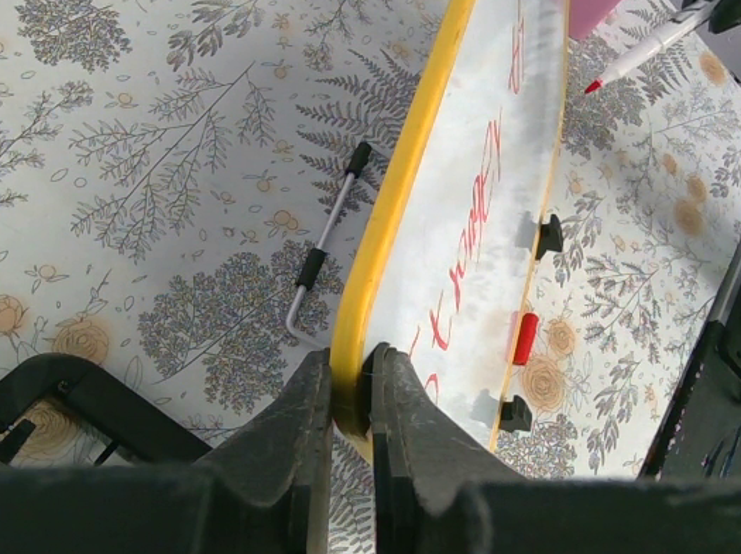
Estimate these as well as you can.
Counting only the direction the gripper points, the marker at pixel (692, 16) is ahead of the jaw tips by 17.3 cm.
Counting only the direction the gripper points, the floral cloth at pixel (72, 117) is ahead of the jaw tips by 21.8 cm.
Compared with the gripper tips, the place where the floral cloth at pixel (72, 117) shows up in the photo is higher.
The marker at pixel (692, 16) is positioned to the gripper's right.
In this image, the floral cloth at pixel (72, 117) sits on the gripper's left.
